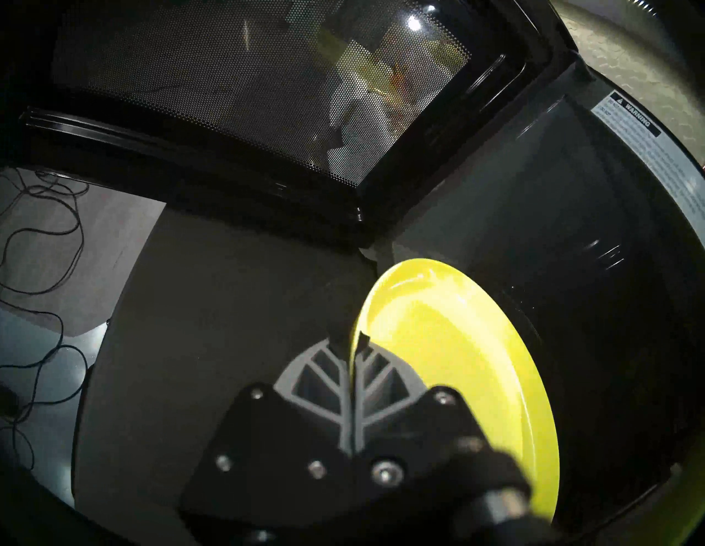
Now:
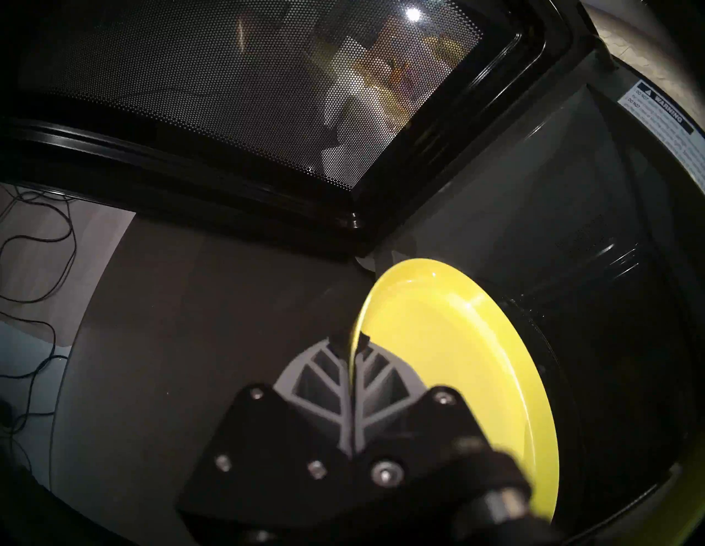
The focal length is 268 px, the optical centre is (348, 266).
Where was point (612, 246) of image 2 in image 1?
[597, 241]
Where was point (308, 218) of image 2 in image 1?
[312, 212]
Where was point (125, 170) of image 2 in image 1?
[140, 164]
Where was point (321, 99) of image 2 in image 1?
[327, 100]
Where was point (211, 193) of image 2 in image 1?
[221, 187]
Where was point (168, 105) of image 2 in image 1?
[183, 103]
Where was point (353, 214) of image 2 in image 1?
[357, 208]
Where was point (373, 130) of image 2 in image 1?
[375, 133]
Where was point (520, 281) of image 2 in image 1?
[511, 274]
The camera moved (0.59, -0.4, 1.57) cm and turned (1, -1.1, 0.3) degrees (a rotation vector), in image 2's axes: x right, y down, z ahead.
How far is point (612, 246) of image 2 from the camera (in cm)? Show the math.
In image 1: (597, 241)
Lens distortion: too large to triangulate
Estimated depth ≈ 31.3 cm
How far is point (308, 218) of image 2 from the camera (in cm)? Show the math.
In image 1: (312, 212)
Lens distortion: small
Without the rotation = (312, 212) rotated by (-1, 1.1, -0.3) degrees = (317, 217)
Parallax in x = 317 − 308 = 9 px, too small to triangulate
Estimated depth ≈ 23.5 cm
